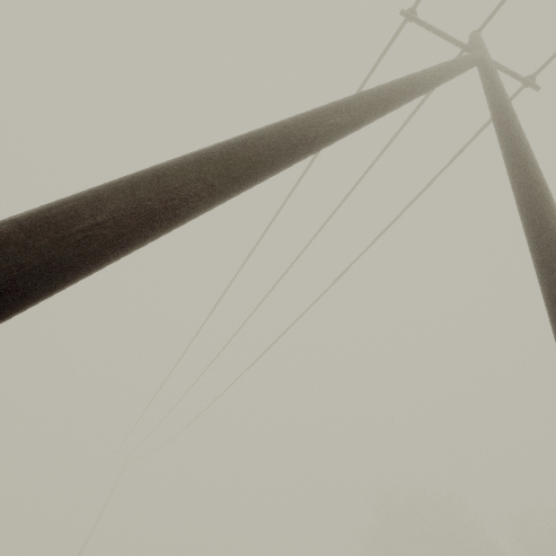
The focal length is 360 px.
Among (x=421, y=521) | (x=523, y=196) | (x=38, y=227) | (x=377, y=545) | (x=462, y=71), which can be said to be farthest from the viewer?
(x=421, y=521)

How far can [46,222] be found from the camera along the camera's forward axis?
1110mm

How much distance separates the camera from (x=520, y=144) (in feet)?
10.4

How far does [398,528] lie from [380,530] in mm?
4190

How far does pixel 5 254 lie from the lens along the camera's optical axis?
1019 mm

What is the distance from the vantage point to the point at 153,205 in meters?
1.33

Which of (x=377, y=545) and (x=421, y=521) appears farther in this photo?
(x=421, y=521)

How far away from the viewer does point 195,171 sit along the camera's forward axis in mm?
1473

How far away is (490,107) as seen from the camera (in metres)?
4.17

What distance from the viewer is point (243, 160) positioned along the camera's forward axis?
1.65 metres

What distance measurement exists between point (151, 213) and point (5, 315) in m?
0.52

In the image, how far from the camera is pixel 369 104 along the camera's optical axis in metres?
2.57

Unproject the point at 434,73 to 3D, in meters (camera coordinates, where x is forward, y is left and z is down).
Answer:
(3.68, -1.64, -2.13)

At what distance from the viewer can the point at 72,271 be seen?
1.15 metres

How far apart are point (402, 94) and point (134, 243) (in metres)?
2.71

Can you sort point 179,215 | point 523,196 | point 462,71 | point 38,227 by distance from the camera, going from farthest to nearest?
point 462,71 > point 523,196 > point 179,215 > point 38,227

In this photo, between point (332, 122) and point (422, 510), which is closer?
point (332, 122)

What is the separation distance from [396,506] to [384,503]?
2.25 meters

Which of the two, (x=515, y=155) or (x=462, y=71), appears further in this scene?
(x=462, y=71)
